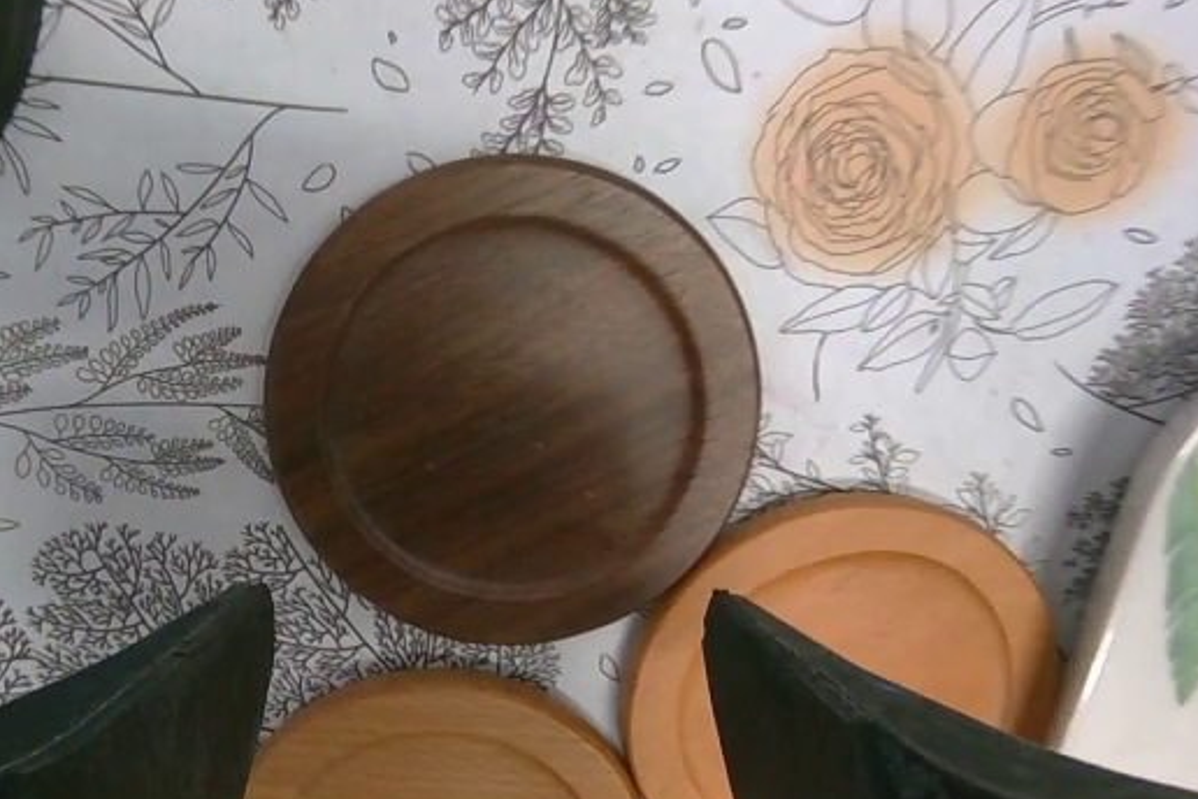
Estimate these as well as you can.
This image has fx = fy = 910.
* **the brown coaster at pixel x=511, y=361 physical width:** 88 millimetres.
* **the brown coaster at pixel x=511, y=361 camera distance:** 162 millimetres.
